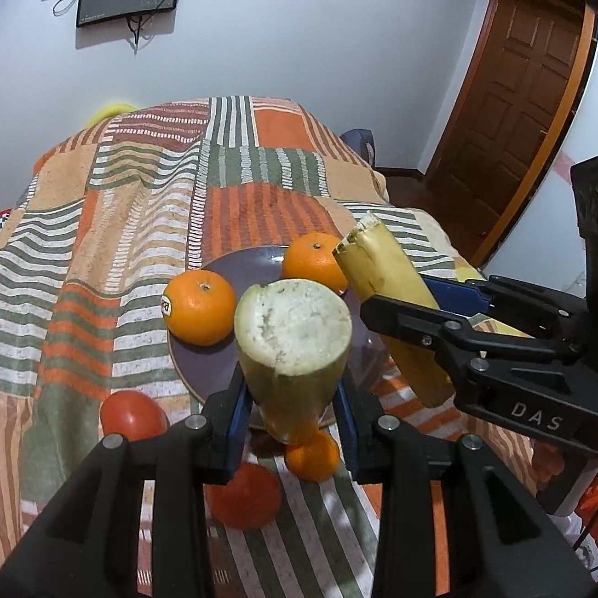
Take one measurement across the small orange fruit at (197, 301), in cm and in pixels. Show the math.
Real size: about 5.9 cm
Edges: (193, 344), (201, 269)
Size in pixels = sqrt((201 - 193)^2 + (344 - 269)^2) = 75 px
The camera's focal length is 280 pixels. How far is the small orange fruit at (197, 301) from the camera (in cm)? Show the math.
Depth = focal length * real size / size in pixels = 280 * 5.9 / 75 = 22.0 cm
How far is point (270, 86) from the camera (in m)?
1.07
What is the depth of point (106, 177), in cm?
33.3
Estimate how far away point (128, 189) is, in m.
0.33
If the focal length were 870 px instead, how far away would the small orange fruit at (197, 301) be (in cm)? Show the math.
Depth = focal length * real size / size in pixels = 870 * 5.9 / 75 = 68.4 cm
